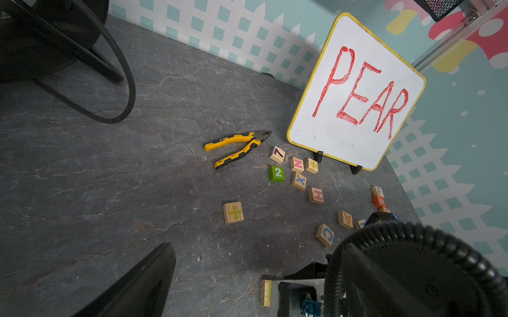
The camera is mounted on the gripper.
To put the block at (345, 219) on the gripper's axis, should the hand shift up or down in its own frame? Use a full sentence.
In the tool frame, pointing straight at the block at (345, 219) requires the gripper to move down.

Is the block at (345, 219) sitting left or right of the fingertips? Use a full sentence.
To center on the block at (345, 219), the arm must translate right.

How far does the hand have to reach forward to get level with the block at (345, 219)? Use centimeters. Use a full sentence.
For the fingertips to be even with the block at (345, 219), the arm must advance 24.1 cm.

